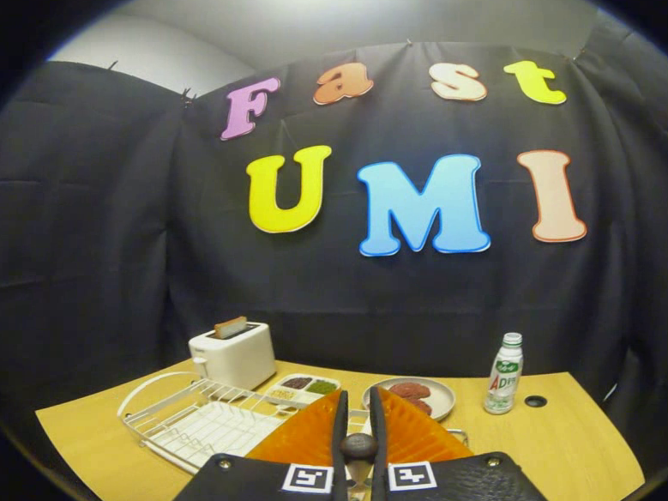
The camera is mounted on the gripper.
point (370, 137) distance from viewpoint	31 inches
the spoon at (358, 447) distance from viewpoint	3 inches
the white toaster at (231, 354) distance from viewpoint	22 inches
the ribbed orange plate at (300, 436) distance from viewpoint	3 inches
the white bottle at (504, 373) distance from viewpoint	16 inches
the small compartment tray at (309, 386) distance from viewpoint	24 inches
